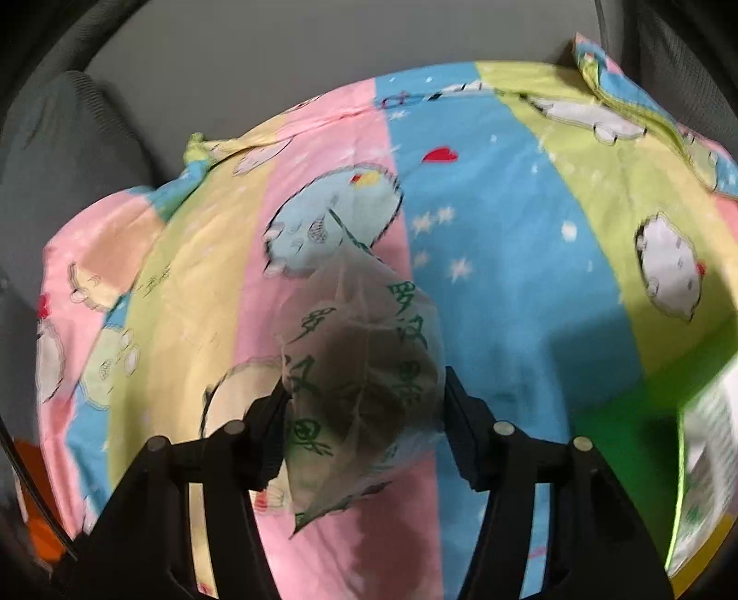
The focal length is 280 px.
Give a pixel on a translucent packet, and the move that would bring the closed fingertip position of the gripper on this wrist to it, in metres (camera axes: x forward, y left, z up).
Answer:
(360,369), offset (-0.040, 0.005, 0.015)

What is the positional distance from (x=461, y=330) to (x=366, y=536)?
0.379 ft

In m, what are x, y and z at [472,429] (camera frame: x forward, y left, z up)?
(0.075, -0.030, -0.039)

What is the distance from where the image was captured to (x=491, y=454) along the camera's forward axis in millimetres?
67

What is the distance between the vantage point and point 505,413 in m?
0.11

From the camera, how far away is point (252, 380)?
0.16 metres

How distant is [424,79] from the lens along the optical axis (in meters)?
0.24

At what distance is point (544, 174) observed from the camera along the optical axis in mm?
155

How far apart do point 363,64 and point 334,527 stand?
16.83 inches

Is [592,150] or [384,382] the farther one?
[592,150]

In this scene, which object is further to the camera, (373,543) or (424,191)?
(424,191)

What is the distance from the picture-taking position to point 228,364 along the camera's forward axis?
0.17 m

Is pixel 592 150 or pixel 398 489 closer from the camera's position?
pixel 398 489

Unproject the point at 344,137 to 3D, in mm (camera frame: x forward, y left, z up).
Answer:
(237, 25, 155)

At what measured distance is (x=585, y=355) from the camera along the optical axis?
108 mm

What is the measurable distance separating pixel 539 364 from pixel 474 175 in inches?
5.05

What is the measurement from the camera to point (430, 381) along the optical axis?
0.303ft
